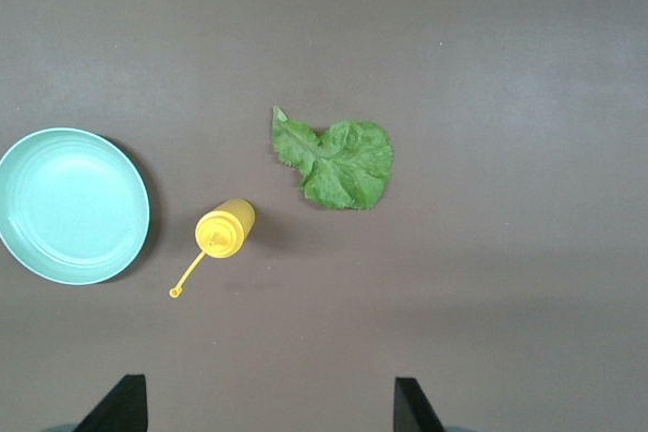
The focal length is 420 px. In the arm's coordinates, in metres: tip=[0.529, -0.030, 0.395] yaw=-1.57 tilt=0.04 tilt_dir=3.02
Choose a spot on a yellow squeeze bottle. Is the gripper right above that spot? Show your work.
Yellow squeeze bottle: pixel (223, 229)
Spot straight below the gripper: (292, 231)
Error right in the picture ≈ -0.062 m
Error up in the picture ≈ 0.026 m
Picture right, in the arm's axes = (cos(yaw), sin(yaw)) = (cos(-1.57), sin(-1.57)) = (0.001, -1.000)
Picture up, in the arm's axes = (-sin(yaw), cos(yaw)) = (1.000, 0.001)
Move = error right × picture right + error up × picture up = -0.062 × (0.001, -1.000) + 0.026 × (1.000, 0.001) = (0.026, 0.062) m
New position = tip + move = (0.529, -0.030) + (0.026, 0.062) = (0.555, 0.032) m
Length of the move = √(0.026² + 0.062²) = 0.067 m
Lined up (within 0.02 m)? 0.067 ≥ 0.02, so no
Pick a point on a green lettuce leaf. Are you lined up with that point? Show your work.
Green lettuce leaf: pixel (344, 165)
Spot straight below the gripper: (292, 231)
Error right in the picture ≈ 0.067 m
Error up in the picture ≈ 0.084 m
Picture right, in the arm's axes = (cos(yaw), sin(yaw)) = (cos(-1.57), sin(-1.57)) = (0.001, -1.000)
Picture up, in the arm's axes = (-sin(yaw), cos(yaw)) = (1.000, 0.001)
Move = error right × picture right + error up × picture up = 0.067 × (0.001, -1.000) + 0.084 × (1.000, 0.001) = (0.084, -0.067) m
New position = tip + move = (0.529, -0.030) + (0.084, -0.067) = (0.613, -0.097) m
Length of the move = √(0.084² + (-0.067)²) = 0.107 m
Lined up (within 0.02 m)? 0.107 ≥ 0.02, so no
